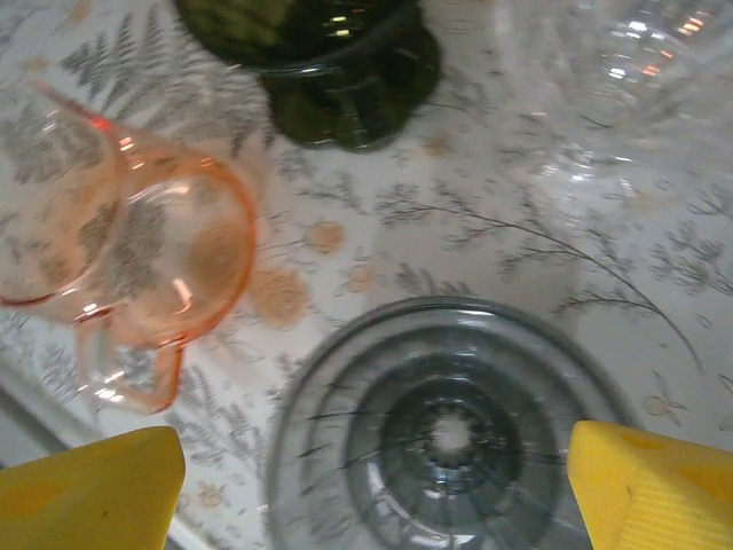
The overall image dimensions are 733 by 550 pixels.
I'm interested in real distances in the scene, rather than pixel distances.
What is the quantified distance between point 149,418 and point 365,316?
0.409 feet

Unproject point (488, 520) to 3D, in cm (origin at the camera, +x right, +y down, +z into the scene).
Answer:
(5.1, 10.5, 19.0)

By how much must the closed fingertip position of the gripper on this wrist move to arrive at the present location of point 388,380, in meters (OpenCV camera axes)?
(0.007, 0.011, 0.105)

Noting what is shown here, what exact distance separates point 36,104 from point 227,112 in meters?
0.130

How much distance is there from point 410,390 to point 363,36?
0.141 metres

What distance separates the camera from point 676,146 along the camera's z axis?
20.2 centimetres

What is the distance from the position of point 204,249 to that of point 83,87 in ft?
0.448

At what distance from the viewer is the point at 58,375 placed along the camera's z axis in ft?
0.784

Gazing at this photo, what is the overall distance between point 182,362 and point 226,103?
0.143 metres

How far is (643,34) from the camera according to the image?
0.213 m

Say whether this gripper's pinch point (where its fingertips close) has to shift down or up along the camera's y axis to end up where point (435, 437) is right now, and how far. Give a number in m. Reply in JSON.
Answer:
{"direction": "down", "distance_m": 0.037}

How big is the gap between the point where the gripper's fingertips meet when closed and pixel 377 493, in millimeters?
119

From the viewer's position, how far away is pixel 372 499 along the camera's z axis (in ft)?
0.639

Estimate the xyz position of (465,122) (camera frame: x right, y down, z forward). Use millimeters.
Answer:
(48, -76, 222)

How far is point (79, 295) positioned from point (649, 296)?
11.33 inches

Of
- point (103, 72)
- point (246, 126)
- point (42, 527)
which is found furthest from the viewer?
point (103, 72)

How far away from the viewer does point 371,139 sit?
218 mm

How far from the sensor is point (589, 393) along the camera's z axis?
189 mm

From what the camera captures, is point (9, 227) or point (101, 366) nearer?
point (101, 366)

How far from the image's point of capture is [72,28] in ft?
0.911

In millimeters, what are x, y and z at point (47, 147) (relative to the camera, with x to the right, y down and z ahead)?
(-194, -77, 266)

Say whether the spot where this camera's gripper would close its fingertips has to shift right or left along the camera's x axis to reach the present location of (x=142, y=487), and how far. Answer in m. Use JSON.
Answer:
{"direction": "left", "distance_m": 0.042}

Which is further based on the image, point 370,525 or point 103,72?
point 103,72

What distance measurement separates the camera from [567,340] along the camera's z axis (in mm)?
197

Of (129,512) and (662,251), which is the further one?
(662,251)

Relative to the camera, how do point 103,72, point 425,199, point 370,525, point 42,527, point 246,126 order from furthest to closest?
point 103,72
point 246,126
point 425,199
point 370,525
point 42,527

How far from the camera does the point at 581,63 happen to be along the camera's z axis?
216 mm
